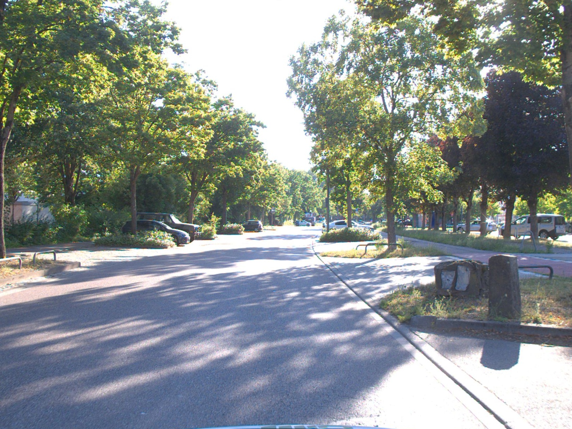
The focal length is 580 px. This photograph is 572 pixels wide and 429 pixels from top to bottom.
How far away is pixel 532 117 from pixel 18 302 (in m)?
28.7

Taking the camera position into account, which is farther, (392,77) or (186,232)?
(186,232)

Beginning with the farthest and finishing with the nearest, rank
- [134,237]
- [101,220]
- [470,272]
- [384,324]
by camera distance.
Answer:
[101,220]
[134,237]
[470,272]
[384,324]

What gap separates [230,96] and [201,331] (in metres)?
42.1

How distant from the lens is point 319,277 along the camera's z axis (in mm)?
14735

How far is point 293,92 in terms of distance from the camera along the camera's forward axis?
24.2 m

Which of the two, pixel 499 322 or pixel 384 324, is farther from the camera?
pixel 384 324

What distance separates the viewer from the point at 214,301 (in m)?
10.3

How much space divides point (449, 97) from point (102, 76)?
1359cm

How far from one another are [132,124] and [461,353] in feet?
97.4

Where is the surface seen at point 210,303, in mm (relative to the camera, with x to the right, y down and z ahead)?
(-1305, 1472, 9976)

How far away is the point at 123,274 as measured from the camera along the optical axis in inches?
614

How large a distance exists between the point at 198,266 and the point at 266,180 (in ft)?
199

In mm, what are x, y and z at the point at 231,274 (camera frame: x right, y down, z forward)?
(-1451, 1503, 15293)

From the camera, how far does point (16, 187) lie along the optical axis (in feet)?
260

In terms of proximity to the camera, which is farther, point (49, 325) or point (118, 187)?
point (118, 187)

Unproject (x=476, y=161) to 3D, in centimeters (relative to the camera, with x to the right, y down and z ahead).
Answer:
(1164, -311, 3557)

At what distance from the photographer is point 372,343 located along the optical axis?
23.3 feet

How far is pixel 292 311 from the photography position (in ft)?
30.6

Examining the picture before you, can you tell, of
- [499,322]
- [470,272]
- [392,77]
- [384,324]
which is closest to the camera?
[499,322]

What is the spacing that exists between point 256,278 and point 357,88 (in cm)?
1337

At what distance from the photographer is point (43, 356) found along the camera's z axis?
245 inches

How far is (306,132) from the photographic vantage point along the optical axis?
136ft
